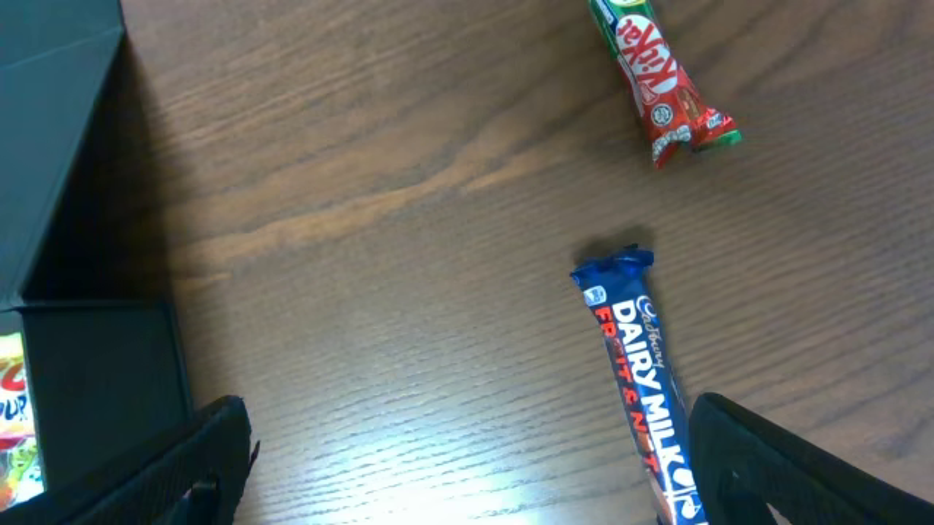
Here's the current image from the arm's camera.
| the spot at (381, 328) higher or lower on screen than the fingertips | higher |
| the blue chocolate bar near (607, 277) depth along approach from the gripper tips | 0.120m |
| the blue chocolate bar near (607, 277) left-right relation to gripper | right |
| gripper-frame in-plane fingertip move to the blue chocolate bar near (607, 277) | 0.065m to the right, then 0.025m down |
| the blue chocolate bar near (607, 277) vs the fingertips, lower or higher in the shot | higher |
